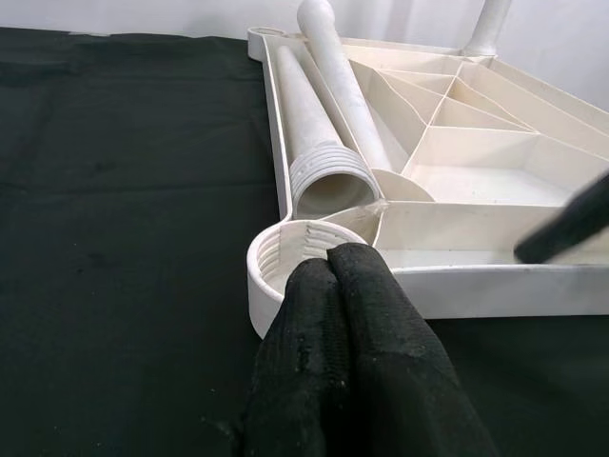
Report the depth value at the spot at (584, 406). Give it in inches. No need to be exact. 7
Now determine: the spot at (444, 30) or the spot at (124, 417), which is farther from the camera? spot at (444, 30)
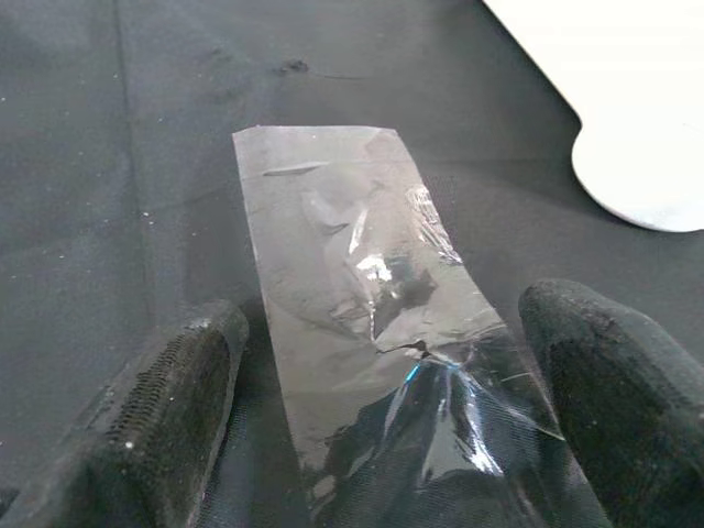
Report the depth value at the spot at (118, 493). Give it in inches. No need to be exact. 2
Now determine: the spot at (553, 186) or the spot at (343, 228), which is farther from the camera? spot at (553, 186)
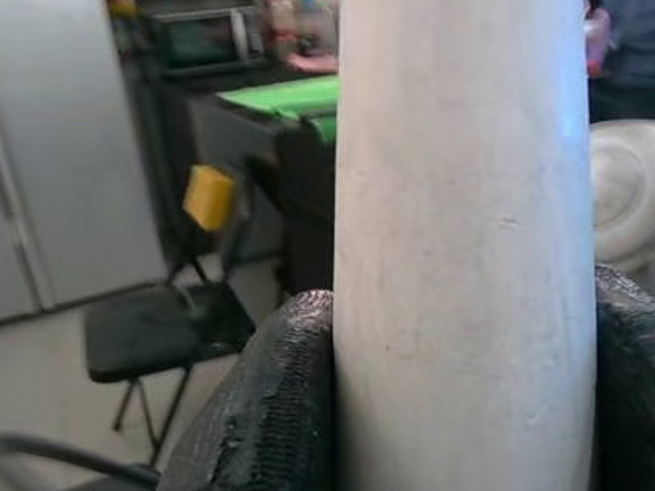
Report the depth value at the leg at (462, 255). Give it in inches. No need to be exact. 3
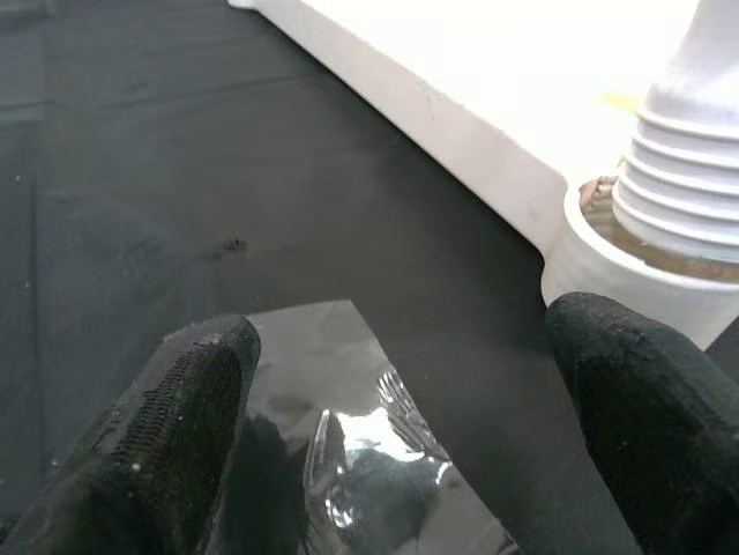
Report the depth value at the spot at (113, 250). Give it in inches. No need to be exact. 8
